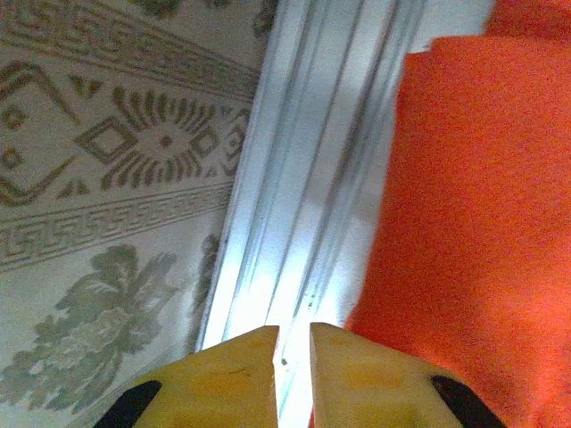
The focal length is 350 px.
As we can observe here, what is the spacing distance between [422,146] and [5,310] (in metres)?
0.119

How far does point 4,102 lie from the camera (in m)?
0.071

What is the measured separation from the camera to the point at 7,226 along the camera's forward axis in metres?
0.080

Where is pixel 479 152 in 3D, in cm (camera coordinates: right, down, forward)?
(5.1, -1.7, 9.3)

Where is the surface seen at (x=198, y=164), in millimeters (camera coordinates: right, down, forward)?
(-36, -20, 140)

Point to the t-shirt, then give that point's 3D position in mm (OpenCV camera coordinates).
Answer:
(473,178), at (50, -10, 94)

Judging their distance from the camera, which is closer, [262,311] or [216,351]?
[216,351]

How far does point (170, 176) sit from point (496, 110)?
105 millimetres

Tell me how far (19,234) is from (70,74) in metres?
0.041

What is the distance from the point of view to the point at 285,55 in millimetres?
139

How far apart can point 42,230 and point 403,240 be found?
0.325ft

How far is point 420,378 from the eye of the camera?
0.063 metres

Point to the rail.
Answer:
(321, 160)

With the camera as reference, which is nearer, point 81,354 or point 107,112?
point 107,112

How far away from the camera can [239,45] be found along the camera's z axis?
135 mm

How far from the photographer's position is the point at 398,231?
0.341 feet

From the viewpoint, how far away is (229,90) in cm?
14.1

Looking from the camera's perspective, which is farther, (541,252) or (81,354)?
(81,354)

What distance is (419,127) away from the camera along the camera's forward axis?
0.098m
